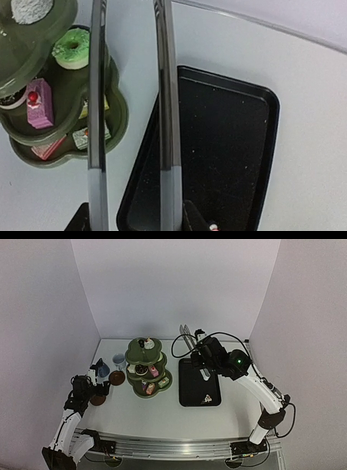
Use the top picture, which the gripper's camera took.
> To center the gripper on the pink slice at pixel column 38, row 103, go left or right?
left
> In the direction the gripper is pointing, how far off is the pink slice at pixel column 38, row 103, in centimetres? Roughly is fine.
About 23 centimetres along the axis.
